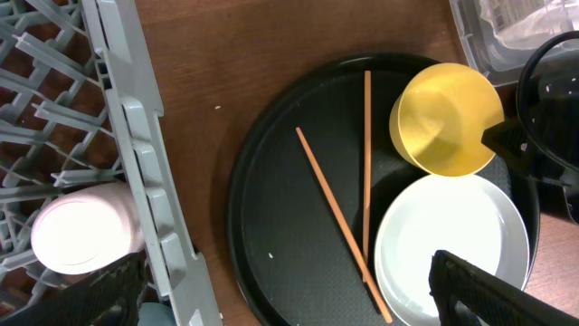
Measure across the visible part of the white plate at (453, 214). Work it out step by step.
Actual size ≈ 18.2 cm
Opposite edges: (377, 274), (519, 213)
Size in the image = √((519 - 377)² + (274 - 213)²) = 155 px
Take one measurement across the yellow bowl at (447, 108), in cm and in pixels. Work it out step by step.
Actual size ≈ 11.9 cm
Opposite edges: (432, 173), (460, 65)
Size in the image = √((460 - 432)² + (173 - 65)²) = 112 px
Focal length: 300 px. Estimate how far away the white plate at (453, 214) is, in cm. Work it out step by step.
Distance from the camera = focal length × actual size / size in the image = 300 × 18.2 / 155 = 35.2 cm
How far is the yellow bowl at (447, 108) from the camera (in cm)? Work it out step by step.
Distance from the camera = focal length × actual size / size in the image = 300 × 11.9 / 112 = 31.9 cm
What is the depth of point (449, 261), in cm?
8.6
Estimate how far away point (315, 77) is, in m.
0.321
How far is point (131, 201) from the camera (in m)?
0.236
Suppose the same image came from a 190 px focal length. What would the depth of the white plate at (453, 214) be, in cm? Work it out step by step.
Distance from the camera = focal length × actual size / size in the image = 190 × 18.2 / 155 = 22.3 cm
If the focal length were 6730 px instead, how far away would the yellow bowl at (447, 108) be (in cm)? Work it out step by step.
Distance from the camera = focal length × actual size / size in the image = 6730 × 11.9 / 112 = 715.1 cm
